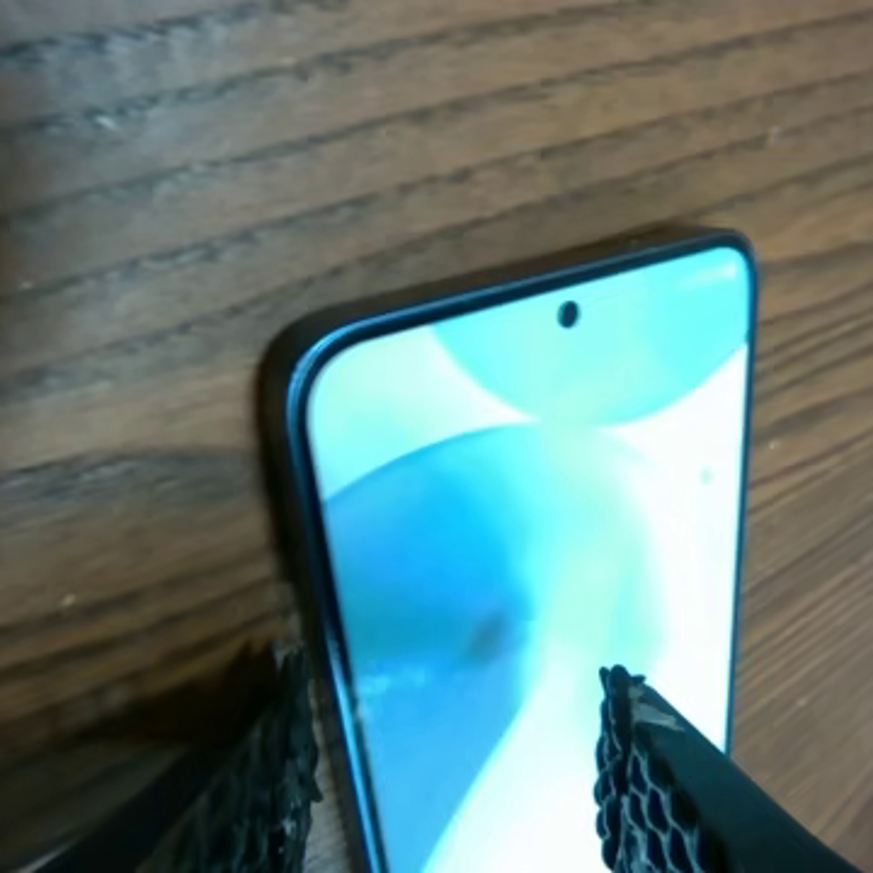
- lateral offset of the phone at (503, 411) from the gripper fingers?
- right: 5 millimeters
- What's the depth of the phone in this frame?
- 95 millimeters
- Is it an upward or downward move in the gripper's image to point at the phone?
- up
